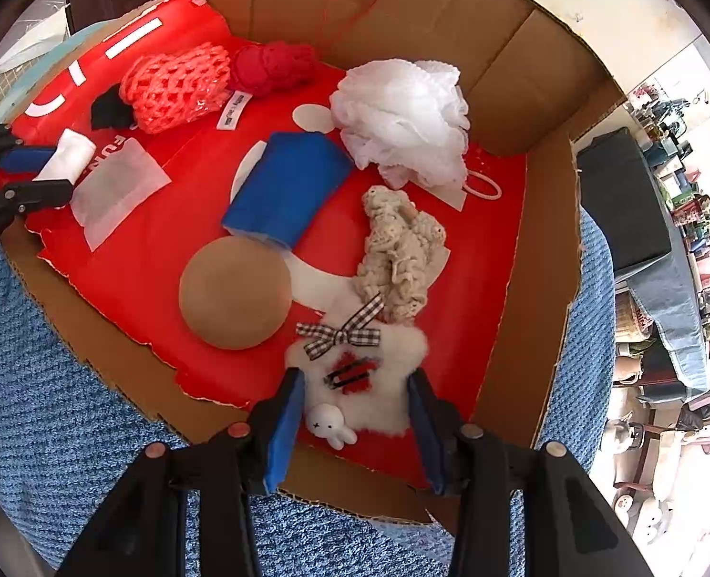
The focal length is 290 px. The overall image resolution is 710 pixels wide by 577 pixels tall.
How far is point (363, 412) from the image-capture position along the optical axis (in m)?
0.110

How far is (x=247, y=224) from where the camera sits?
13.1 centimetres

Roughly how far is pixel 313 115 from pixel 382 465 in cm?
21.8

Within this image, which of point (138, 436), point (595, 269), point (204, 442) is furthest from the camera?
point (595, 269)

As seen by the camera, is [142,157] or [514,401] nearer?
[514,401]

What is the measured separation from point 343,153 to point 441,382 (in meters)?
0.139

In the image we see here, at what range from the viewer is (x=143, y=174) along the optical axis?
12.8 cm

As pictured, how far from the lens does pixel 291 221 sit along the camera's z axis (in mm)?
136

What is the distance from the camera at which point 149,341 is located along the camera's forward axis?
0.360 feet

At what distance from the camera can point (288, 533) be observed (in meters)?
0.108

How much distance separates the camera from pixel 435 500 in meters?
0.098

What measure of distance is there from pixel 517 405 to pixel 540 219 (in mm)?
108

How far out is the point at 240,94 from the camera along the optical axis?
0.158 meters

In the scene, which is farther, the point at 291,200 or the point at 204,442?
the point at 291,200

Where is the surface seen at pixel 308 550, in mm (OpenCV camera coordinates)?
(-25, 137, 106)

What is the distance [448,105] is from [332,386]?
0.158 meters

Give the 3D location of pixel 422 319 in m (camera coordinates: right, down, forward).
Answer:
(0.037, 0.017, 0.155)

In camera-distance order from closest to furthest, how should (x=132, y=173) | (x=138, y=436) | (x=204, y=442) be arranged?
(x=204, y=442), (x=138, y=436), (x=132, y=173)

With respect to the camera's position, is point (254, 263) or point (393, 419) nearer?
point (393, 419)

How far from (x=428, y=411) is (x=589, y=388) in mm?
214

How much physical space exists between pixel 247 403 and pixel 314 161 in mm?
127

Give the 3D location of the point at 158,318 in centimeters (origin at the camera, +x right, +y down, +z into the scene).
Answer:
(-9.4, 1.3, 11.6)

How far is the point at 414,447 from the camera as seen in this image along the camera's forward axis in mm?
130
